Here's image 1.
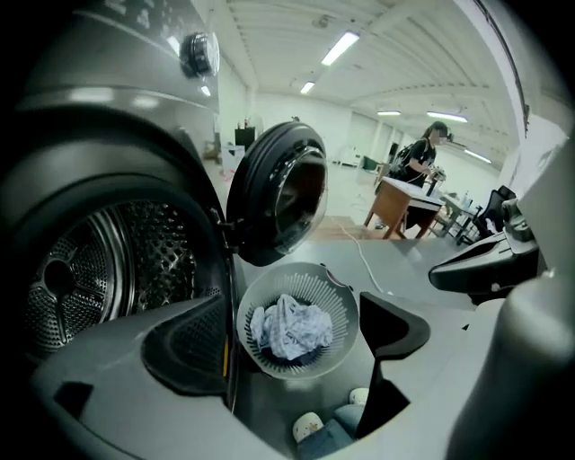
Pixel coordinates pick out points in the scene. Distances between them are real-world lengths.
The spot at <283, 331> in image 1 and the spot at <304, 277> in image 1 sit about 206 mm from each other.
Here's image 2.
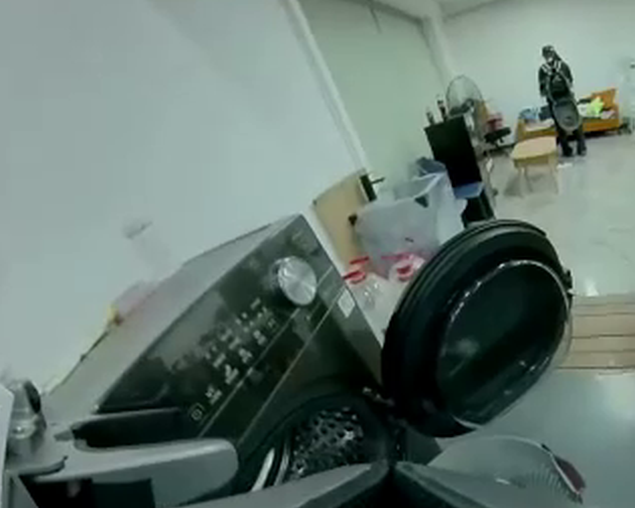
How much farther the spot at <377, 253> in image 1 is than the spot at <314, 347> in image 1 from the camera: 581 mm.
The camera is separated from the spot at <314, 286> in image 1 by 513 mm.
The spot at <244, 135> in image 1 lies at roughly 2252 mm from the camera.
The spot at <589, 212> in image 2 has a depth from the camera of 2002 mm.
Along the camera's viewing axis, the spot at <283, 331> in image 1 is 391 mm out.
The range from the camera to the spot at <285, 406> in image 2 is 353 mm.
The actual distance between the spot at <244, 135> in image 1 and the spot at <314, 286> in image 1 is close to 2875 mm.
